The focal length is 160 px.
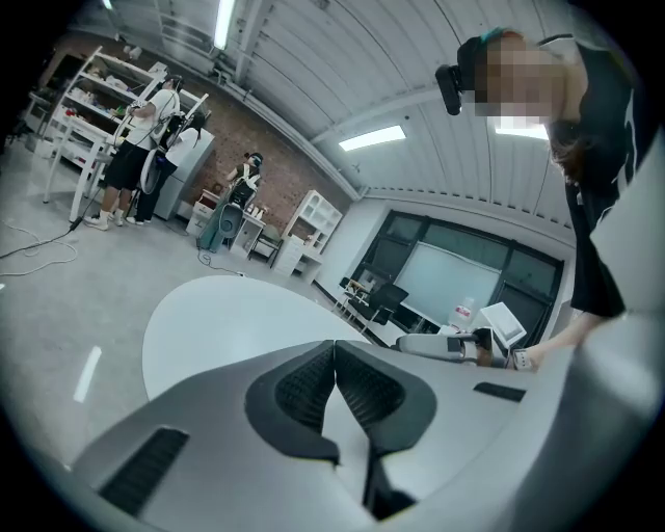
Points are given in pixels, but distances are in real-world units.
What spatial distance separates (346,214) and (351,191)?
2.249ft

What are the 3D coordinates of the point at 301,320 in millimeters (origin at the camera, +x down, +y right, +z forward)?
(146, -84, 400)

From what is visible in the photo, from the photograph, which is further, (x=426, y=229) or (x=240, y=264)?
(x=426, y=229)

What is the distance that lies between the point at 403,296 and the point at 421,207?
1927 mm

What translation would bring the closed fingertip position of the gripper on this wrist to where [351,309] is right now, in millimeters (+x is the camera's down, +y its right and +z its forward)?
(803, 350, 2913)

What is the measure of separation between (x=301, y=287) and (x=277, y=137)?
321.5 centimetres

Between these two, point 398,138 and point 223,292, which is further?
point 398,138

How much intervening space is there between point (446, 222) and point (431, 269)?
103.7 centimetres

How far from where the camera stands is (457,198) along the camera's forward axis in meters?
2.258

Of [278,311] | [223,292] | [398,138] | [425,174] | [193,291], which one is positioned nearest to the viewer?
[193,291]

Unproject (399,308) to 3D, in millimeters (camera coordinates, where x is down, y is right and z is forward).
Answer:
(811, 1260, 2823)

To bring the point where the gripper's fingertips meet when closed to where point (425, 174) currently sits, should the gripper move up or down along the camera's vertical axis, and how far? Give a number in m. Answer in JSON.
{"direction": "up", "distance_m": 1.668}

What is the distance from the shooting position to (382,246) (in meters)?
3.591

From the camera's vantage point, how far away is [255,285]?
1.349ft

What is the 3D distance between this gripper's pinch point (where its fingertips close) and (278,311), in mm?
312

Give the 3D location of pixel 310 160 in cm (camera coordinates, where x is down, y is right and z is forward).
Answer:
(-244.2, -54.1, 322.5)

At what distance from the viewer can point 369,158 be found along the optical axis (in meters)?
2.757

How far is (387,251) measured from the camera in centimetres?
347.0

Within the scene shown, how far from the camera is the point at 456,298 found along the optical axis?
2.215m

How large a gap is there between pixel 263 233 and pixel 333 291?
199.5 cm

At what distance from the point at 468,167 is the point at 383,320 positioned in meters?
2.562

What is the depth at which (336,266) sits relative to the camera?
379.8 centimetres

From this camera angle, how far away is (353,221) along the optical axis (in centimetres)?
395.1

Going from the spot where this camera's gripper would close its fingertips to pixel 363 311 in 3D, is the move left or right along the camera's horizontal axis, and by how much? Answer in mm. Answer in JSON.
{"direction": "right", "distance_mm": 401}

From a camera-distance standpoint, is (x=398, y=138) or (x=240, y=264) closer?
(x=398, y=138)

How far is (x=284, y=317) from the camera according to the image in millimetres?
367

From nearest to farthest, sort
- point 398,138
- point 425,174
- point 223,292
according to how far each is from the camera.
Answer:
point 223,292, point 398,138, point 425,174
